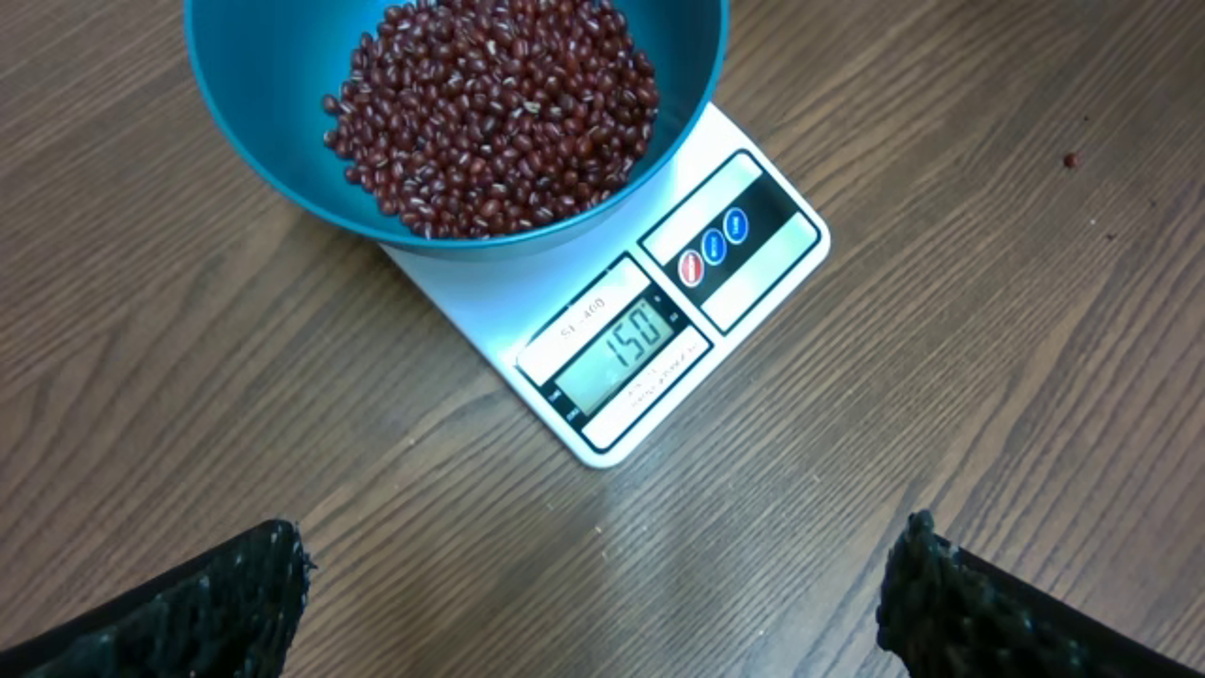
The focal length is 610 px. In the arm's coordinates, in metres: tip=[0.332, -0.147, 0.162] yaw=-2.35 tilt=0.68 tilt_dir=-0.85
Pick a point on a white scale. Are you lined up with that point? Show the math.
White scale: at (605, 321)
Spot straight below the gripper: (581, 507)
Gap right in the image ≈ 0.009 m
Gap up in the image ≈ 0.078 m
Image right, in the arm's axes = (cos(yaw), sin(yaw)) = (cos(-2.35), sin(-2.35)) = (-0.703, -0.711)
Image up, in the arm's axes = (-sin(yaw), cos(yaw)) = (0.711, -0.703)
Move = gap right · image right + gap up · image up = 0.009 · (-0.703, -0.711) + 0.078 · (0.711, -0.703) = (0.049, -0.061) m
New position = tip + move = (0.332, -0.147) + (0.049, -0.061) = (0.381, -0.208) m
Distance to move = √(0.049² + (-0.061)²) = 0.078 m
Lined up (within 0.02 m)? 0.078 ≥ 0.02, so no
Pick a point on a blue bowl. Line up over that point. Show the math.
Blue bowl: at (270, 46)
Spot straight below the gripper: (581, 507)
Gap right in the image ≈ -0.114 m
Gap up in the image ≈ 0.161 m
Image right, in the arm's axes = (cos(yaw), sin(yaw)) = (cos(-2.35), sin(-2.35)) = (-0.703, -0.711)
Image up, in the arm's axes = (-sin(yaw), cos(yaw)) = (0.711, -0.703)
Move = gap right · image right + gap up · image up = -0.114 · (-0.703, -0.711) + 0.161 · (0.711, -0.703) = (0.195, -0.032) m
New position = tip + move = (0.332, -0.147) + (0.195, -0.032) = (0.527, -0.179) m
Distance to move = √(0.195² + (-0.032)²) = 0.198 m
Already lined up (within 0.02 m)? 0.198 ≥ 0.02, so no
